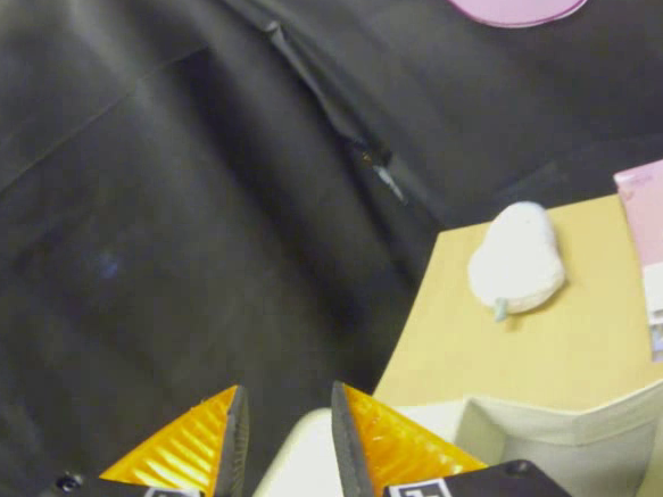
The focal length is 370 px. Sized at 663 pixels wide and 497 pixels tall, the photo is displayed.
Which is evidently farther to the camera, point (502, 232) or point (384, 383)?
point (384, 383)

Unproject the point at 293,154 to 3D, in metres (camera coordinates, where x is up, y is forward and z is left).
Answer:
(0.194, 0.647, 0.065)

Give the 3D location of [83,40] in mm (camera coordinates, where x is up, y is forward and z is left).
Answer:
(411, 431, 407)

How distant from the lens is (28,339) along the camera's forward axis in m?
0.355

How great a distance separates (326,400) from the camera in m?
0.612

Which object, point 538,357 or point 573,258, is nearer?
point 538,357

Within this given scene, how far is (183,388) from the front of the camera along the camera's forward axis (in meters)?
0.482

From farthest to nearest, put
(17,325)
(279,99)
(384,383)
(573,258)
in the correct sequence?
(279,99) → (384,383) → (573,258) → (17,325)

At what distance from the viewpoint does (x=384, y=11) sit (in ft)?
1.747

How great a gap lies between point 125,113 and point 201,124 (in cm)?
12.8

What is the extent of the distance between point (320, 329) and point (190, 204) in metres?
0.320

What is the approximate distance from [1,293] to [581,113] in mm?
965

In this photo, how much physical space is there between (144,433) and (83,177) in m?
0.437

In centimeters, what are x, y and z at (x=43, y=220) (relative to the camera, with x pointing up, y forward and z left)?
(4.5, 39.2, 38.4)

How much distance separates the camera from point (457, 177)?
2.470 ft

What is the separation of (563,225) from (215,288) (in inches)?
22.18

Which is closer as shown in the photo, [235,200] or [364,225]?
[235,200]

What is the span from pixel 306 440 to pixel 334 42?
0.819 m

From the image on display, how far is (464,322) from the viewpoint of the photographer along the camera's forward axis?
531mm

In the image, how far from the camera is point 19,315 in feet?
1.155

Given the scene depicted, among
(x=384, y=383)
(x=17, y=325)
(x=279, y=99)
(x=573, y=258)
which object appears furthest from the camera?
(x=279, y=99)

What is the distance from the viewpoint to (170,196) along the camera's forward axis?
50.9 centimetres

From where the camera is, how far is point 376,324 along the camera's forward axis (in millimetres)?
717
